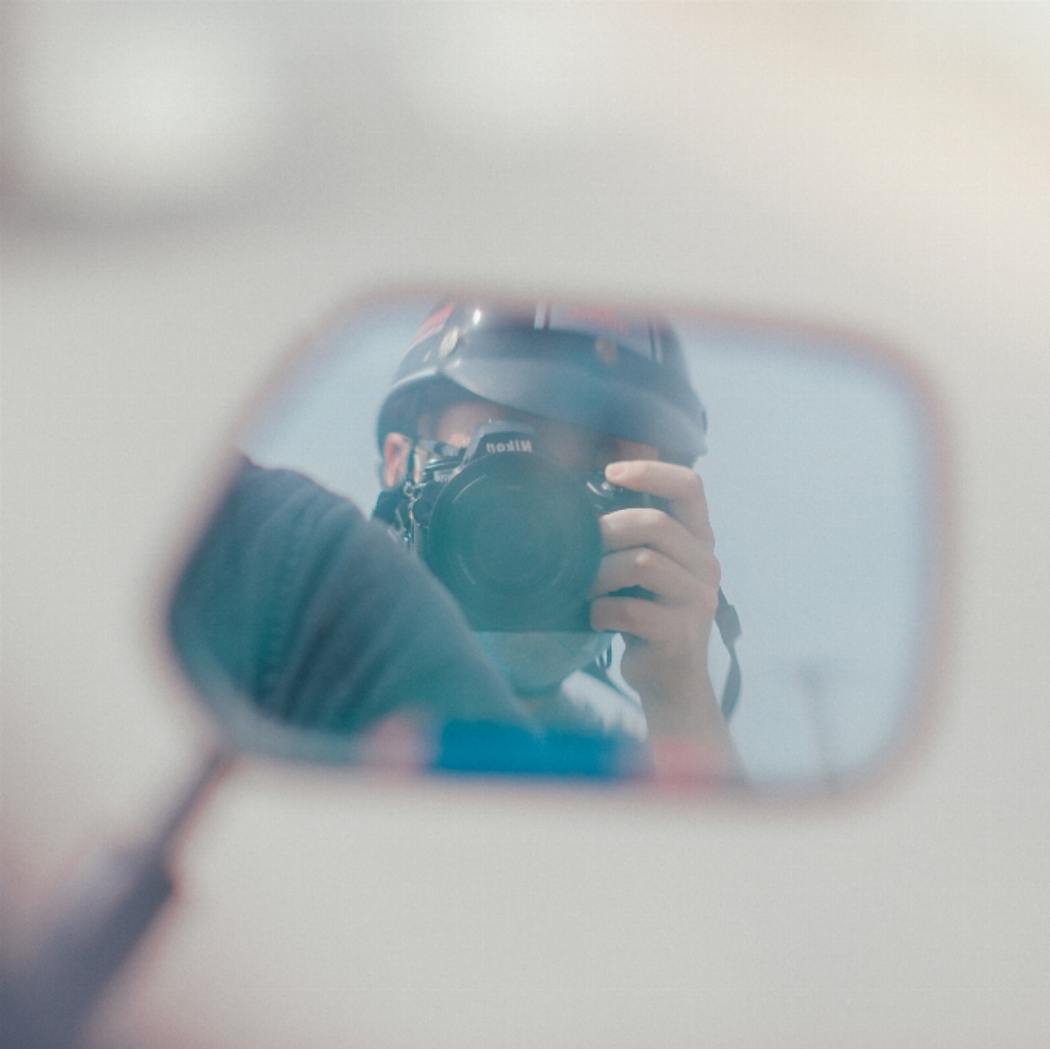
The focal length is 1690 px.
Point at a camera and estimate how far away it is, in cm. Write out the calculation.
Location: (510, 530)
Edge pixels: (408, 481), (649, 595)
Span in pixels = √((649 - 408)² + (595 - 481)²) = 267 px
Real span ≈ 16.9 cm
Distance = focal length × real span / span in pixels = 1690 × 16.9 / 267 = 107.0 cm
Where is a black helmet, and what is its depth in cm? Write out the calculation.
Location: (553, 373)
Edge pixels: (408, 351), (692, 388)
Span in pixels = √((692 - 408)² + (388 - 351)²) = 286 px
Real span ≈ 19.5 cm
Distance = focal length × real span / span in pixels = 1690 × 19.5 / 286 = 115.2 cm
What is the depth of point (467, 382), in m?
1.134
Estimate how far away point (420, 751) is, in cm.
109.0
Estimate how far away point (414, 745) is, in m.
1.081
